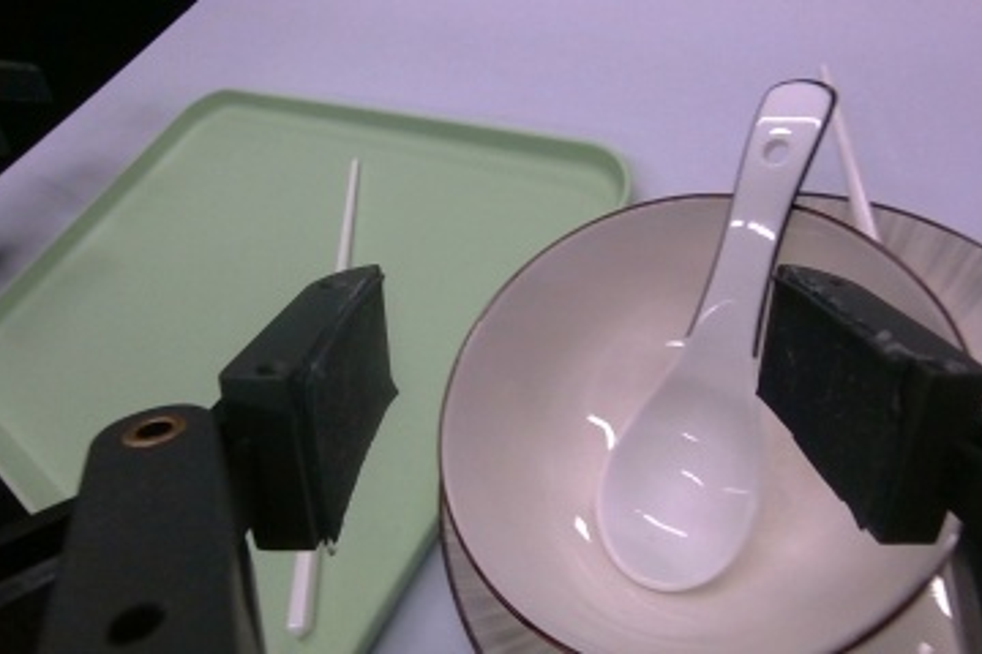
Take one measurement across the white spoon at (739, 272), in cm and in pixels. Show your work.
True size ≈ 13.3 cm
Edges: (654, 586), (792, 81)
Size in the image = √((792 - 654)² + (586 - 81)²) = 524 px
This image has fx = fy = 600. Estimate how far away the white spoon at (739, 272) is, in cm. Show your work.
Depth = focal length · true size / size in the image = 600 · 13.3 / 524 = 15.2 cm
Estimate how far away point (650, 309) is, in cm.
17.3
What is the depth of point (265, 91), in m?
0.447
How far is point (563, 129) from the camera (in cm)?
30.6
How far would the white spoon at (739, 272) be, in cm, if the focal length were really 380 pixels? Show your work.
Depth = focal length · true size / size in the image = 380 · 13.3 / 524 = 9.6 cm
